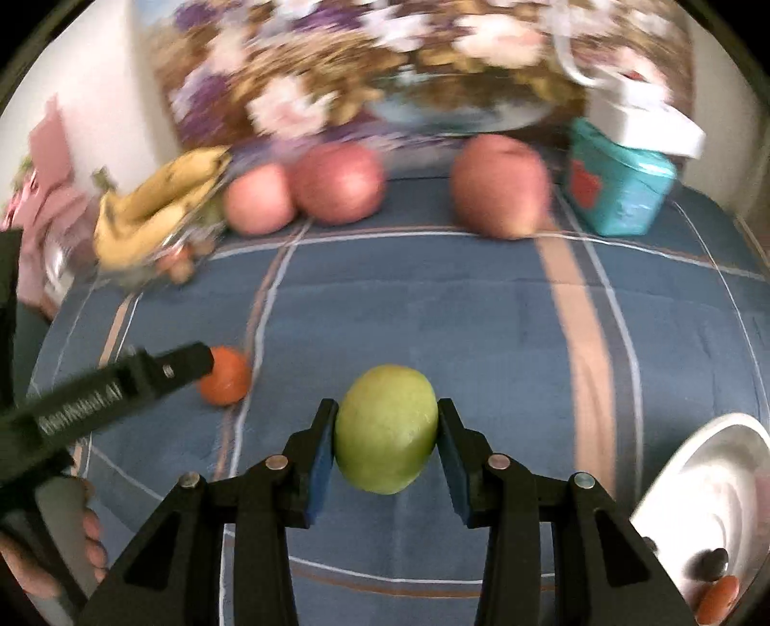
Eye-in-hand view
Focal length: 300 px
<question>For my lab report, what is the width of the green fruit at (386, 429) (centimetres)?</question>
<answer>About 4 centimetres across.</answer>
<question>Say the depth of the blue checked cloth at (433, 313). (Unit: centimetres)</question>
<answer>18 centimetres from the camera.</answer>
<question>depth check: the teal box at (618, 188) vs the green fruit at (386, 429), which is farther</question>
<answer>The teal box sits farther back.</answer>
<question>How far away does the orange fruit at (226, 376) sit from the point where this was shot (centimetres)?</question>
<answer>15 centimetres.</answer>
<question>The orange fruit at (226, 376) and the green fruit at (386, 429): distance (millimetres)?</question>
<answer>Roughly 110 millimetres.</answer>
